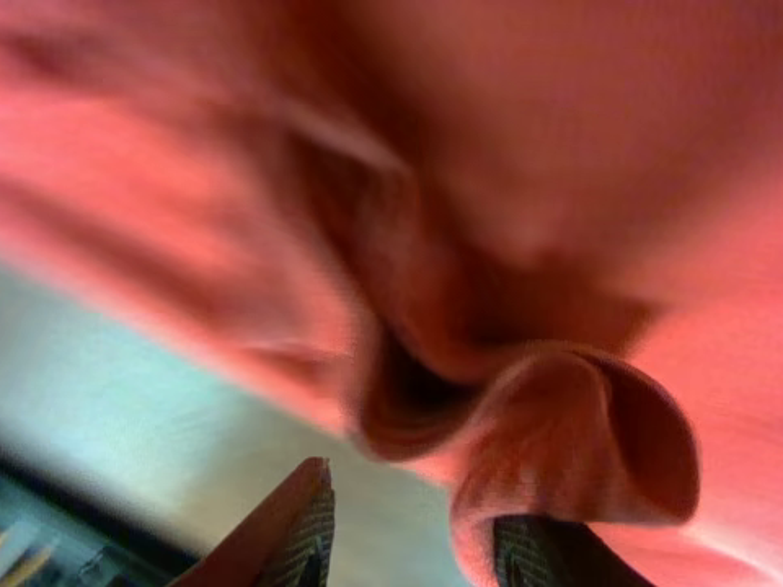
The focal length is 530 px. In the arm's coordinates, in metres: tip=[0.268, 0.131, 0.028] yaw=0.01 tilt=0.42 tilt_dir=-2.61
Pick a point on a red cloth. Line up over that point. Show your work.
Red cloth: at (442, 204)
Spot straight below the gripper: (473, 345)
Error right in the picture ≈ -0.009 m
Error up in the picture ≈ 0.037 m
Picture right, in the arm's axes = (cos(yaw), sin(yaw)) = (cos(0.01), sin(0.01)) = (1.000, 0.010)
Picture up, in the arm's axes = (-sin(yaw), cos(yaw)) = (-0.010, 1.000)
Move = error right × picture right + error up × picture up = -0.009 × (1.000, 0.010) + 0.037 × (-0.010, 1.000) = (-0.009, 0.037) m
New position = tip + move = (0.268, 0.131) + (-0.009, 0.037) = (0.259, 0.168) m
Length of the move = √((-0.009)² + 0.037²) = 0.038 m
Lined up before moving (within 0.02 m)? 0.038 ≥ 0.02, so no
